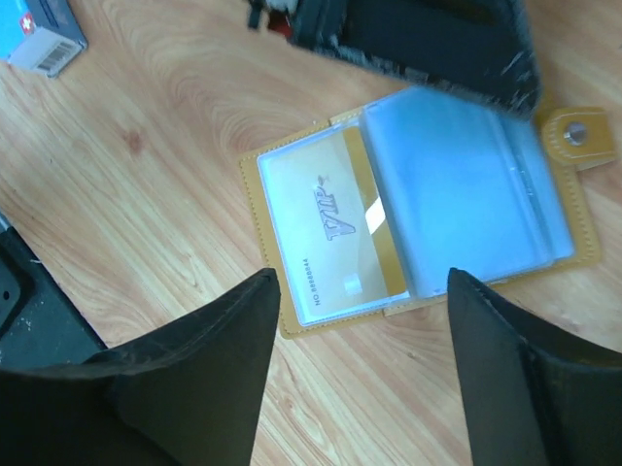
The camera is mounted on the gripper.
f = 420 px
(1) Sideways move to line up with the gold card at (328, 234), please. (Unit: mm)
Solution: left by 11
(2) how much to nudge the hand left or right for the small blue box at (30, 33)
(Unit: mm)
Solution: left by 192
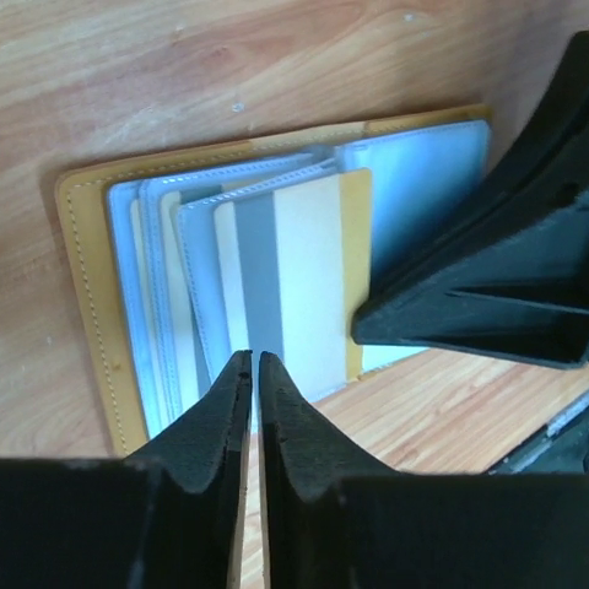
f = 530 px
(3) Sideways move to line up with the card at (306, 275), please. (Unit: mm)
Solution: right by 17
